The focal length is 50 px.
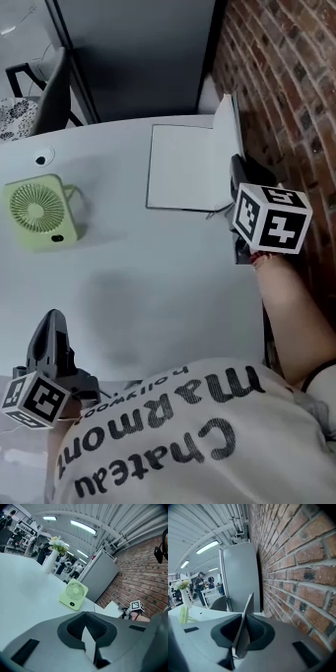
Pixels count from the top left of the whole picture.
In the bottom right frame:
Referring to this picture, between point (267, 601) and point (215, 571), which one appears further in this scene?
point (215, 571)

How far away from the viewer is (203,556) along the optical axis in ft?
6.376

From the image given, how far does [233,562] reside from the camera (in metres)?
0.639

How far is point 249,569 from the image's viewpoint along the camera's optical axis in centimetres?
67.2

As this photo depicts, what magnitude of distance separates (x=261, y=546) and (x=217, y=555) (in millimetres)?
3505

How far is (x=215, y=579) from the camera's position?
3.783m

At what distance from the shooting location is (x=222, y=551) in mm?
591

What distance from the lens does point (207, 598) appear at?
1717 millimetres

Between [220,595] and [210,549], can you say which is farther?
[220,595]

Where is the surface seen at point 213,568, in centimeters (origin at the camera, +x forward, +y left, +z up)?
(344.0, 335.2, 174.0)

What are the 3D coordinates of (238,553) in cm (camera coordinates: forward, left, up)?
(61.5, 18.8, 50.5)

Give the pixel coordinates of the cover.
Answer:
(249, 602)

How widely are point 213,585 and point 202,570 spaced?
3685mm

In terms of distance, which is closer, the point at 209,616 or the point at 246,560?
the point at 209,616

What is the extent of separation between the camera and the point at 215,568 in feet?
11.432

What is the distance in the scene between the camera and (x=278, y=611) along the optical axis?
1.080ft

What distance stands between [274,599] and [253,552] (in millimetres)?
660

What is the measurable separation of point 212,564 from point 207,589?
3.389m
